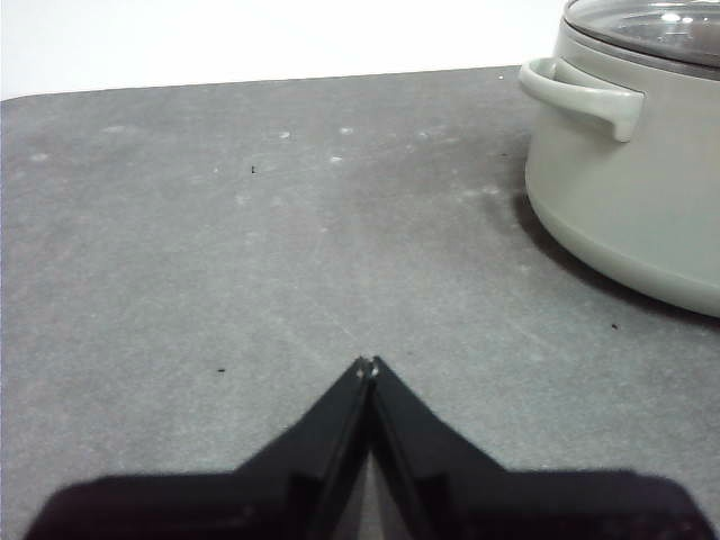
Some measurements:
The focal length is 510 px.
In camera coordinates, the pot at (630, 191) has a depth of 27.1cm.
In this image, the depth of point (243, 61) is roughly 69.5cm.
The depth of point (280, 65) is 70.5cm.
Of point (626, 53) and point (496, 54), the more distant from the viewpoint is point (496, 54).
